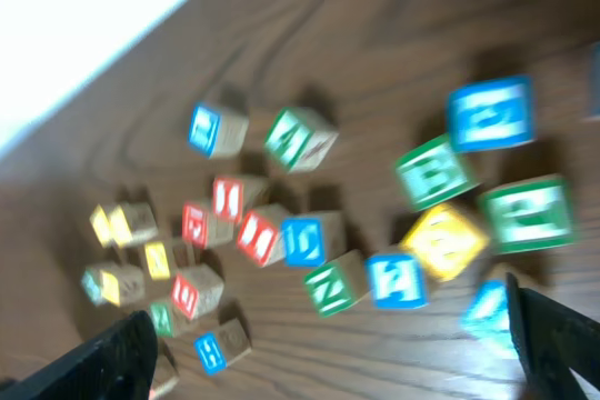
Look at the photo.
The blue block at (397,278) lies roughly 115 millimetres from the fingertips.
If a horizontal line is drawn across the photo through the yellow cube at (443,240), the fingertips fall below it.
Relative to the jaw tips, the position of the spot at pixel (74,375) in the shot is lower.
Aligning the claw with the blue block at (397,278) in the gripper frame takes 42 millimetres to the right and 53 millimetres down.
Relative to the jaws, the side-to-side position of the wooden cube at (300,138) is 14 millimetres to the left.
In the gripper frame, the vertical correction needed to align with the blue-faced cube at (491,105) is 42 millimetres up.
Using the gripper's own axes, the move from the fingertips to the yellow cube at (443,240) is 62 millimetres to the right, 25 millimetres down and 88 millimetres forward.
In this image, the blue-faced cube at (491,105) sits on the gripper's right.
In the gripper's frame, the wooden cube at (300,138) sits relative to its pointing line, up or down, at 12 millimetres up.
